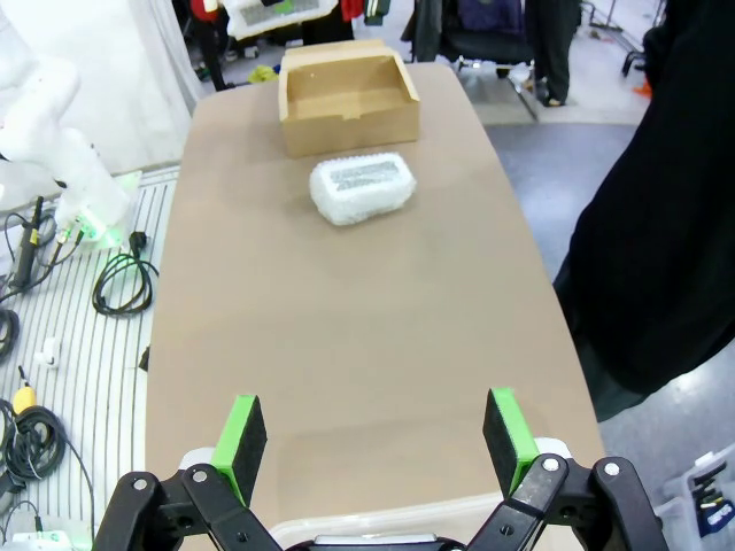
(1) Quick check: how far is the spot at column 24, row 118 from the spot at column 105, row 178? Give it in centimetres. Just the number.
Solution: 28.4
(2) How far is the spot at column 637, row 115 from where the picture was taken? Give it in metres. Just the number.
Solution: 2.255
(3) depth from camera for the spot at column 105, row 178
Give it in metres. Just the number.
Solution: 0.798
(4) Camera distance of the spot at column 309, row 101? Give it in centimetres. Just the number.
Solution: 82.3
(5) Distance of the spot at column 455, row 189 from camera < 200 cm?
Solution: yes
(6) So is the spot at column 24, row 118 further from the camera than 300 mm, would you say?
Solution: yes
